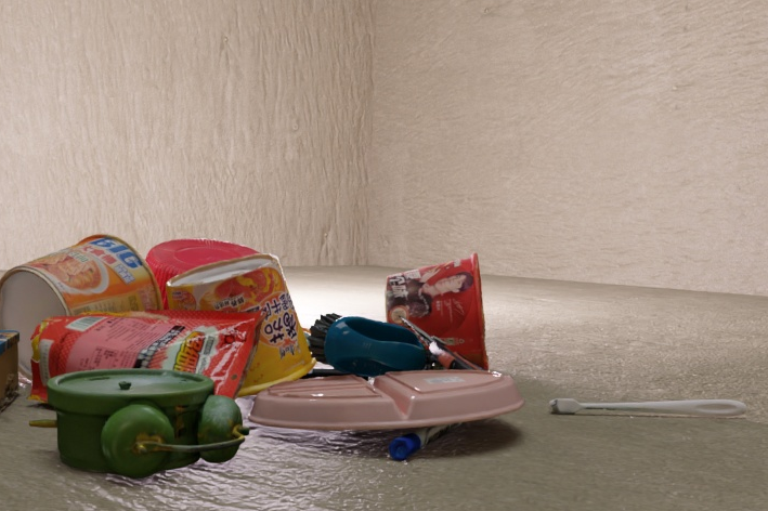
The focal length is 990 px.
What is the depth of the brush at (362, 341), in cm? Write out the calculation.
Edge pixels: (307, 337), (430, 358)
True span across the line of sight: about 11.8 cm
Span in the image = sqrt((430 - 307)^2 + (358 - 337)^2) = 125 px
Depth = focal length * true span / span in the image = 990 * 11.8 / 125 = 93.5 cm
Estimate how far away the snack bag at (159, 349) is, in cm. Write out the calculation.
Edge pixels: (31, 356), (253, 350)
True span across the line of sight: about 19.1 cm
Span in the image = sqrt((253 - 31)^2 + (356 - 350)^2) = 222 px
Depth = focal length * true span / span in the image = 990 * 19.1 / 222 = 85.2 cm
